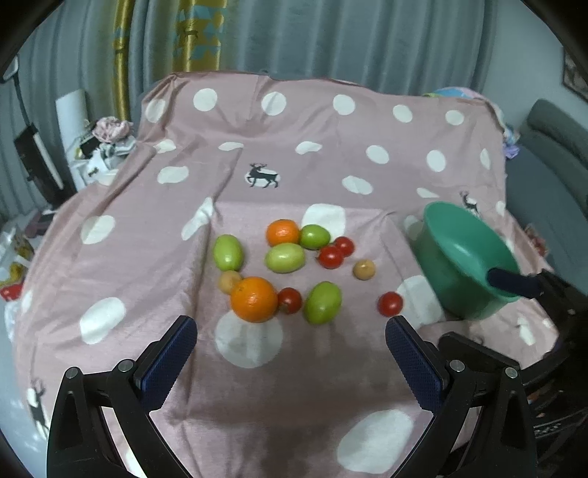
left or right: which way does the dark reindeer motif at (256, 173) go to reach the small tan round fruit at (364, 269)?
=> Right
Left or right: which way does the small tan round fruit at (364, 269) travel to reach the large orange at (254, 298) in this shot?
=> Left
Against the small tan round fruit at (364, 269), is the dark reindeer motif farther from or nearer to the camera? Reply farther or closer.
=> Farther
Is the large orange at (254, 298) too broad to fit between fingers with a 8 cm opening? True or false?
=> False
